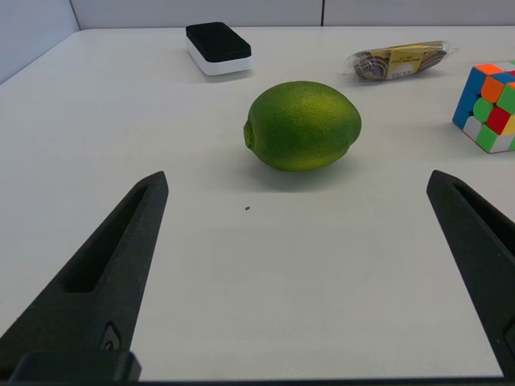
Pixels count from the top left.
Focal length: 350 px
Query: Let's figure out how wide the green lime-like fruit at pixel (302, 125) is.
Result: Roughly 3.4in.
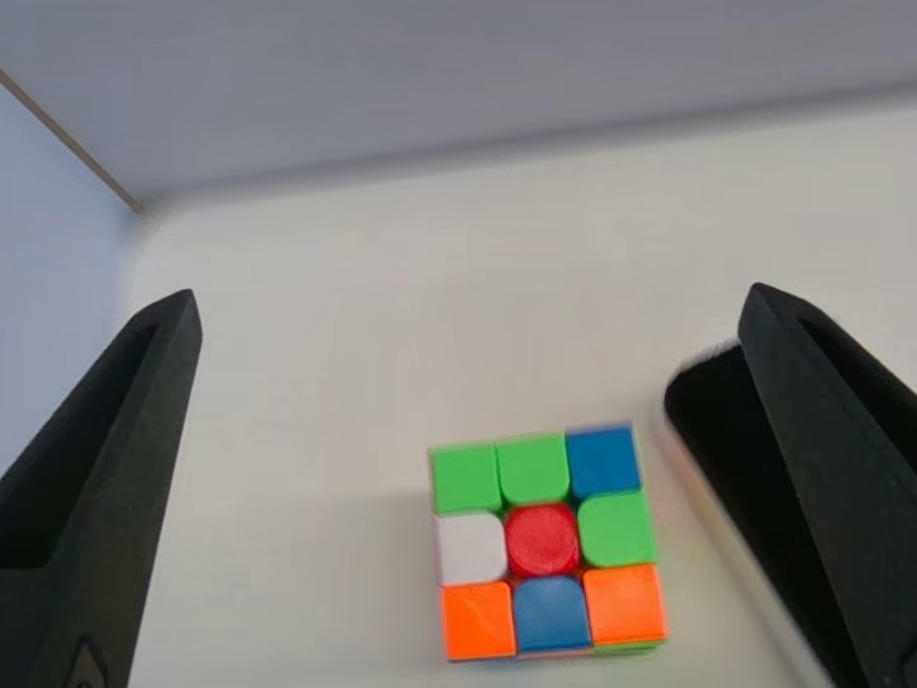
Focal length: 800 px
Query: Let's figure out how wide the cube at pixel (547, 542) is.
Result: Roughly 2.3in.
